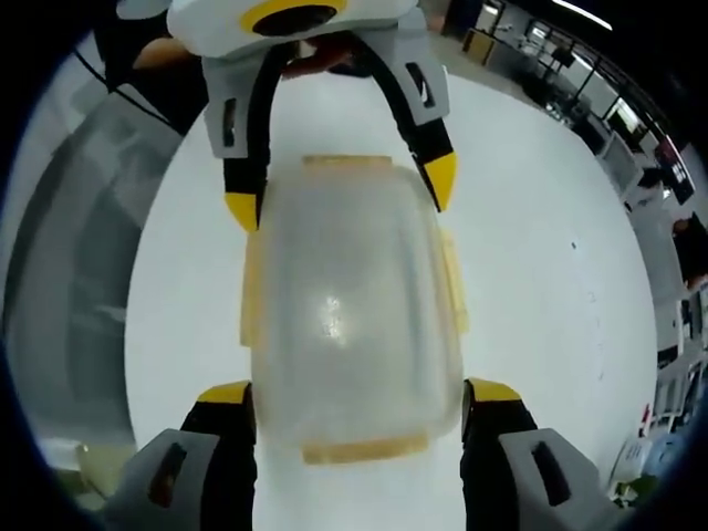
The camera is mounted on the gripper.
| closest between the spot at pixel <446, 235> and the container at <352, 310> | The container at <352, 310> |
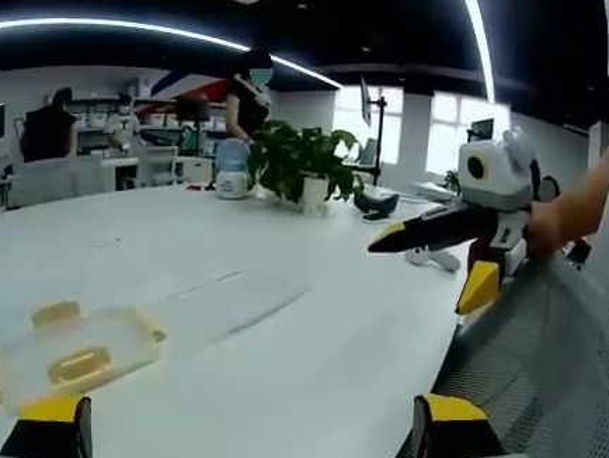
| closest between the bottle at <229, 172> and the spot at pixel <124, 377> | The spot at pixel <124, 377> |
